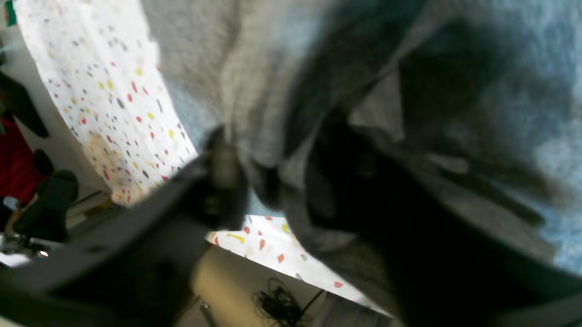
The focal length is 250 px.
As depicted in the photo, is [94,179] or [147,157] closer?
[147,157]

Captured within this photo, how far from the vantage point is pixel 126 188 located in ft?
1.417

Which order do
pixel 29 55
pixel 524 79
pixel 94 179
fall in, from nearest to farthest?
pixel 524 79, pixel 29 55, pixel 94 179

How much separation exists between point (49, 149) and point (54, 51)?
46.0 cm

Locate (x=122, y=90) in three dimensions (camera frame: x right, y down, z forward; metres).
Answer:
(-0.190, -0.082, 0.279)

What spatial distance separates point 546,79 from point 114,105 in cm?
38.1

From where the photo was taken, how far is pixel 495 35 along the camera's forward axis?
0.083 m

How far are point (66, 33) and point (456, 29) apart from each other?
1.310ft

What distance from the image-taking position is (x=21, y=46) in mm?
404

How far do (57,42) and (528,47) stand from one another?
46.0cm

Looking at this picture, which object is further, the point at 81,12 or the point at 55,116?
the point at 55,116

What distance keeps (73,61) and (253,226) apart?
0.315 meters

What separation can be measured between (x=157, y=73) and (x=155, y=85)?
1.5cm

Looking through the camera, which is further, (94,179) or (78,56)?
(94,179)

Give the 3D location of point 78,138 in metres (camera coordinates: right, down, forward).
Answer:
(-0.379, -0.045, 0.439)

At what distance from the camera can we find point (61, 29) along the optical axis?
0.292 meters

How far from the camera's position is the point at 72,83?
1.151 feet

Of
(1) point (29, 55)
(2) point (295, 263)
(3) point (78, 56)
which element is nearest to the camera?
(2) point (295, 263)

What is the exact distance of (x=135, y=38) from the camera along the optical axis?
220 millimetres

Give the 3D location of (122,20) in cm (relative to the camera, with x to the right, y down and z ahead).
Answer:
(-14.9, -12.6, 21.8)

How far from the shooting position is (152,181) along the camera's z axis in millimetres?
357

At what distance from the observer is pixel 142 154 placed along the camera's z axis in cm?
33.0

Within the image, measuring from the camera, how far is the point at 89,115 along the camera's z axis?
371 mm
